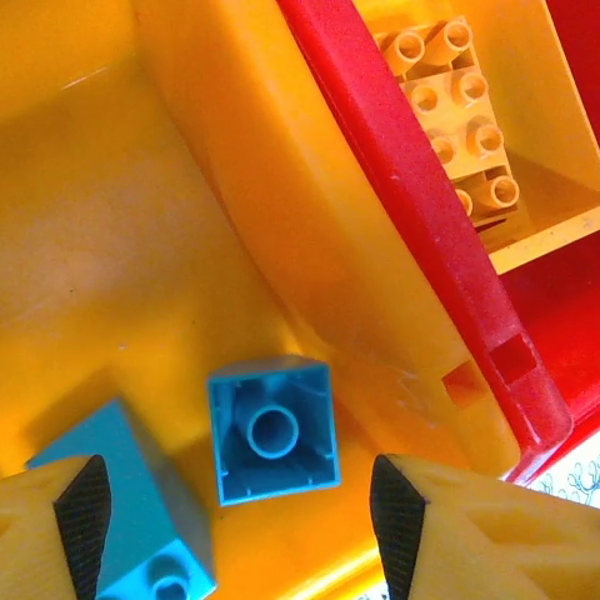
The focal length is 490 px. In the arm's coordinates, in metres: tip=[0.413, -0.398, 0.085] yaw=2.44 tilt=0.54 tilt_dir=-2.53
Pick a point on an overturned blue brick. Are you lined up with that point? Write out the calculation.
Overturned blue brick: at (273, 429)
Going straight down, the gripper lands at: (216, 435)
Gap right in the image ≈ 0.015 m
Gap up in the image ≈ 0.002 m
Image right, in the arm's axes = (cos(yaw), sin(yaw)) = (cos(2.44), sin(2.44)) = (-0.764, 0.645)
Image up, in the arm's axes = (-sin(yaw), cos(yaw)) = (-0.645, -0.764)
Move = gap right × image right + gap up × image up = 0.015 × (-0.764, 0.645) + 0.002 × (-0.645, -0.764) = (-0.013, 0.008) m
New position = tip + move = (0.413, -0.398) + (-0.013, 0.008) = (0.400, -0.390) m
Length of the move = √((-0.013)² + 0.008²) = 0.015 m
Lined up (within 0.02 m)? 0.015 < 0.02, so yes
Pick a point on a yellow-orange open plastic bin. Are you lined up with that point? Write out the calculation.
Yellow-orange open plastic bin: at (14, 288)
Going straight down, the gripper lands at: (216, 435)
Gap right in the image ≈ -0.059 m
Gap up in the image ≈ 0.043 m
Image right, in the arm's axes = (cos(yaw), sin(yaw)) = (cos(2.44), sin(2.44)) = (-0.764, 0.645)
Image up, in the arm's axes = (-sin(yaw), cos(yaw)) = (-0.645, -0.764)
Move = gap right × image right + gap up × image up = -0.059 × (-0.764, 0.645) + 0.043 × (-0.645, -0.764) = (0.017, -0.071) m
New position = tip + move = (0.413, -0.398) + (0.017, -0.071) = (0.430, -0.469) m
Length of the move = √(0.017² + (-0.071)²) = 0.073 m
Lined up (within 0.02 m)? 0.073 ≥ 0.02, so no
